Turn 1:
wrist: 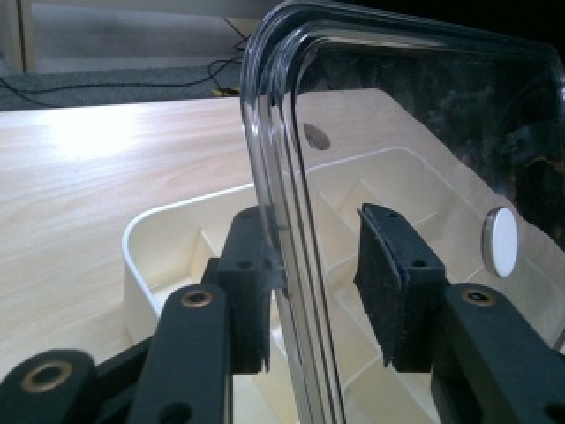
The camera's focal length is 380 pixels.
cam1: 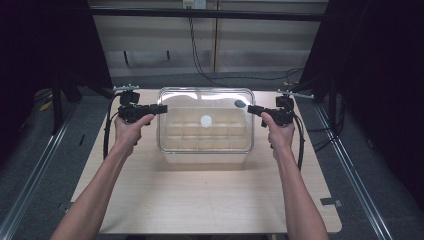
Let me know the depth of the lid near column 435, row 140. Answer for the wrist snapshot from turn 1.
19.8 centimeters
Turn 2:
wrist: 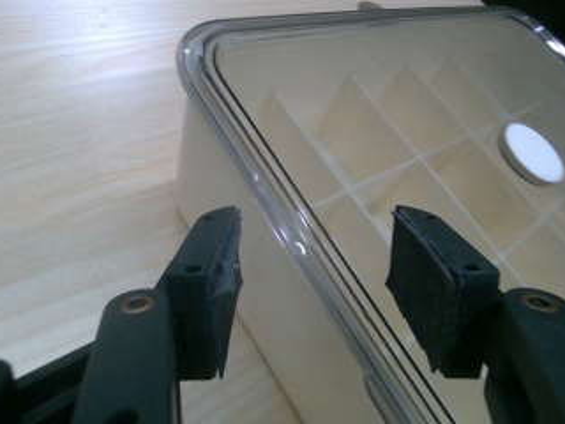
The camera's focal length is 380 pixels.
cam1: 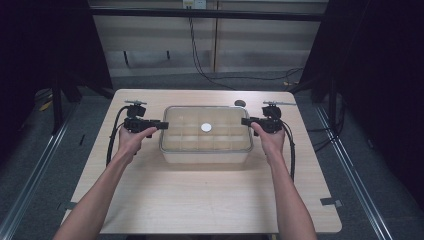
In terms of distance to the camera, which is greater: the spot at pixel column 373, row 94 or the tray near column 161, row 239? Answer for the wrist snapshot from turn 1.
the tray near column 161, row 239
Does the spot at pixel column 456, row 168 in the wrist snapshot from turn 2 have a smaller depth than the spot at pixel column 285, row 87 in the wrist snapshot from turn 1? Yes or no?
no
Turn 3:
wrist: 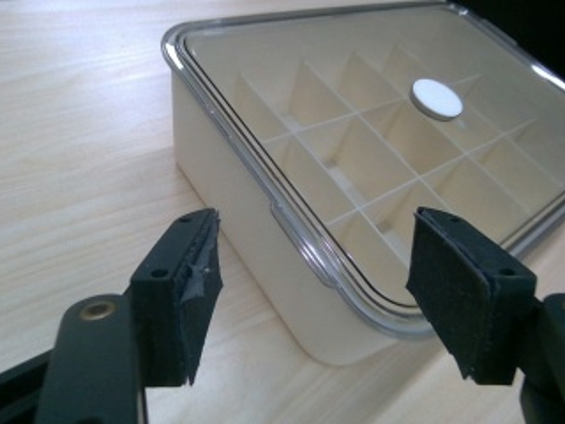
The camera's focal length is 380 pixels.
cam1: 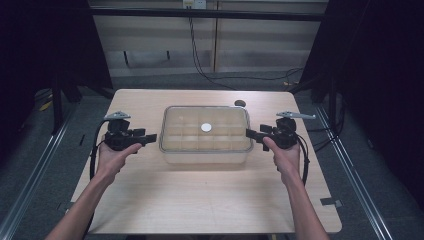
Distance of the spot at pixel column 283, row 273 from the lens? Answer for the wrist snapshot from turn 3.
18.7 centimeters
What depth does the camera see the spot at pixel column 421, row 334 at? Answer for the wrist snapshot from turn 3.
14.6 centimeters
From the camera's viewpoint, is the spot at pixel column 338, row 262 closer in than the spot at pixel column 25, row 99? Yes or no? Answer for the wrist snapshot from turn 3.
yes
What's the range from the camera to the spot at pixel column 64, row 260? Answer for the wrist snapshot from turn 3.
20.5 centimeters
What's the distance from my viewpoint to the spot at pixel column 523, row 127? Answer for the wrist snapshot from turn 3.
32.5 centimeters
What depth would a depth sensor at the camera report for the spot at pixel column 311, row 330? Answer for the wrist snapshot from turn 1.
9.4 centimeters
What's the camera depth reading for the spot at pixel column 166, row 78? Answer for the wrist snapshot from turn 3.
31.4 centimeters
